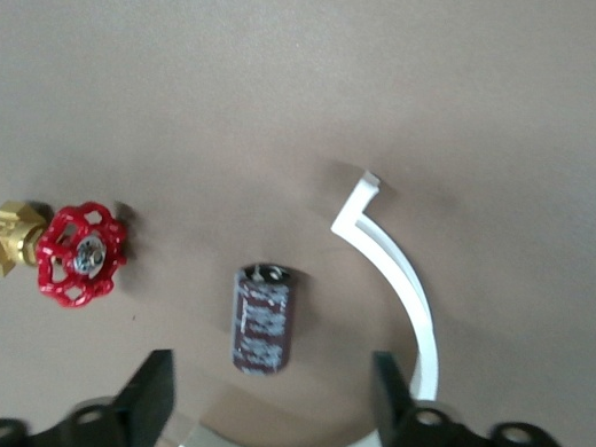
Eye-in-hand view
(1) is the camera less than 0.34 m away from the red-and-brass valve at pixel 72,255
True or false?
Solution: true
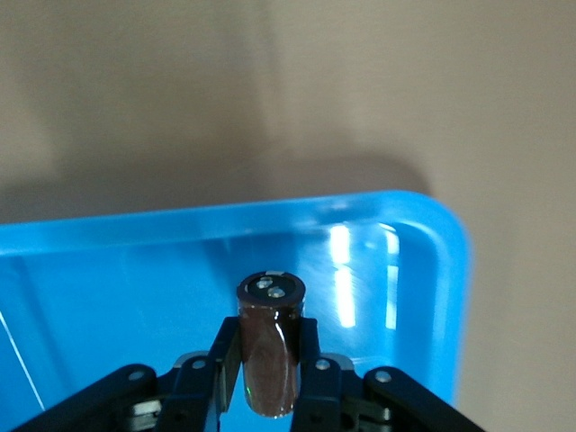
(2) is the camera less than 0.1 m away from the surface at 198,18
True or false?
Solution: false
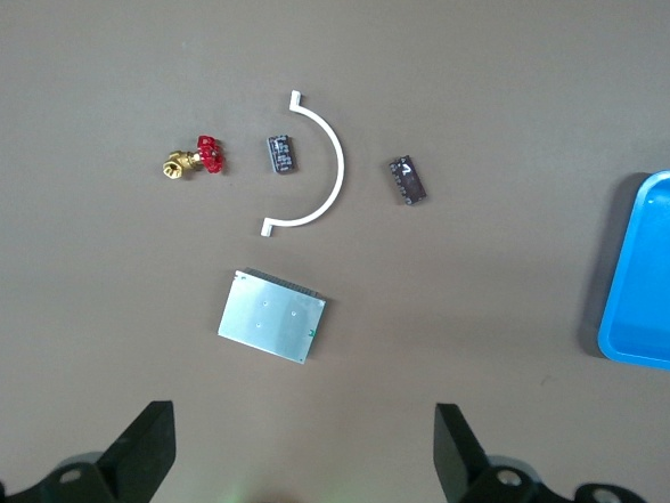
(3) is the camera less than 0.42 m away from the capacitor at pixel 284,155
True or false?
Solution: false
